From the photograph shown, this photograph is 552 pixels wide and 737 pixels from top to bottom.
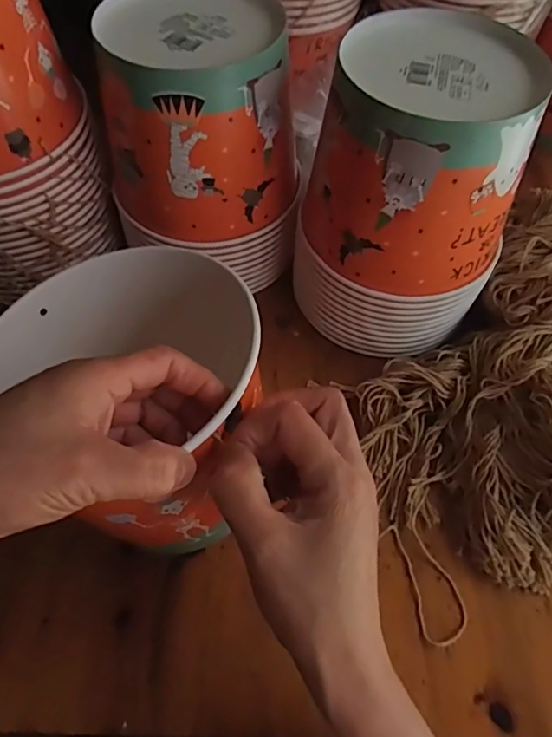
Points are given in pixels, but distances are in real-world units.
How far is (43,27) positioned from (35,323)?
0.657 feet

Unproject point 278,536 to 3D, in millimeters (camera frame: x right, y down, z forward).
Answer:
(1, 70, 222)

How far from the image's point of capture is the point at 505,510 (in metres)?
0.359

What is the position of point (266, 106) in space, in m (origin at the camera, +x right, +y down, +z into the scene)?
(-0.006, -0.178, 0.345)

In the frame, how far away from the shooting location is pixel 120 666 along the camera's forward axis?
13.23 inches

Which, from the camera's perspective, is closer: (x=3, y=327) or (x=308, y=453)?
(x=308, y=453)

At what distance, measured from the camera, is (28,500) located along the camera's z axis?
0.183 m

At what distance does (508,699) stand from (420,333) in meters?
0.253

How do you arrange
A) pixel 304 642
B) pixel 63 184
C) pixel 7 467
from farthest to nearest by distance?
1. pixel 63 184
2. pixel 304 642
3. pixel 7 467

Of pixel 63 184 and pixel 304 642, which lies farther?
pixel 63 184

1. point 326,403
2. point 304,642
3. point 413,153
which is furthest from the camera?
point 413,153

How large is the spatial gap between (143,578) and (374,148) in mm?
313

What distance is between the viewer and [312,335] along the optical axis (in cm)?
46.3

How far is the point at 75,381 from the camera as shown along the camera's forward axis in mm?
209

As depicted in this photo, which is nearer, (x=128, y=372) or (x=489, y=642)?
(x=128, y=372)

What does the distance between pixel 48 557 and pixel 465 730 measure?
285 millimetres

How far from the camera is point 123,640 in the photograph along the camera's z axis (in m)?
0.343

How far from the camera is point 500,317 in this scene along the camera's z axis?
1.374 ft

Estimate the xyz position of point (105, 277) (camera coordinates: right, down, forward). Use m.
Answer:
(-0.110, -0.059, 0.335)

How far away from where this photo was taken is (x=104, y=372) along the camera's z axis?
21.6 cm

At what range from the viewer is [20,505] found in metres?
0.183

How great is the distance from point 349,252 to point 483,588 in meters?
0.248

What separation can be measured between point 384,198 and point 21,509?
0.262m
